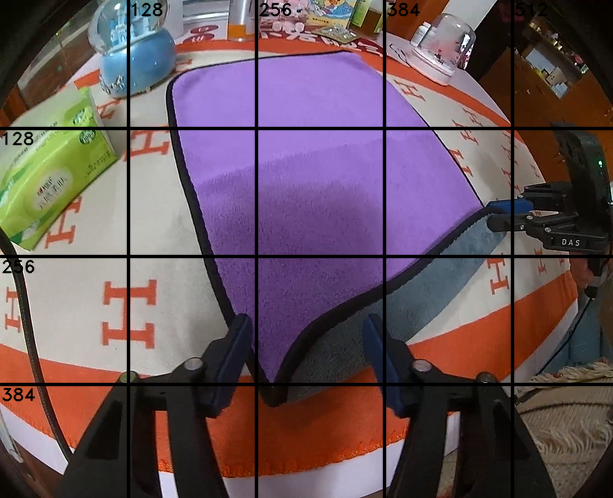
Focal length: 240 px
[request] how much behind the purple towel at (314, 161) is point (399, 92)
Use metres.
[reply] ~0.085 m.
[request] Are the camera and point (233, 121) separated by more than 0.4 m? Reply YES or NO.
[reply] NO.
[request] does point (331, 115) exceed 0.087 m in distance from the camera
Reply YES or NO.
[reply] YES.
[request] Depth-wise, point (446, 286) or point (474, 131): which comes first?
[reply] Point (446, 286).
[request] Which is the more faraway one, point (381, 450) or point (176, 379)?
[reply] Point (381, 450).
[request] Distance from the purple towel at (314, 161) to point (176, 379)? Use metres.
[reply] ~0.174 m.
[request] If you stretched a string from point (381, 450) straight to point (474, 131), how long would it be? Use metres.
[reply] ~0.477 m.
